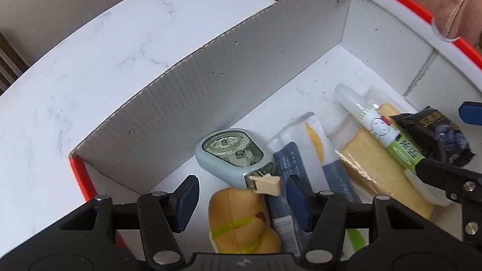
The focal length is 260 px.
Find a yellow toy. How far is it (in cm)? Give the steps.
Position in the image: (237, 212)
Edges: (208, 220), (269, 220)
Size in pixels = 269 − 208 = 61 px
True size ≈ 4.3 cm
Depth = focal length × true size / size in pixels = 260 × 4.3 / 61 = 18.3 cm
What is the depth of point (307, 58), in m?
0.261
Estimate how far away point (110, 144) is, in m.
0.155
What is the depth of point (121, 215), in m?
0.089
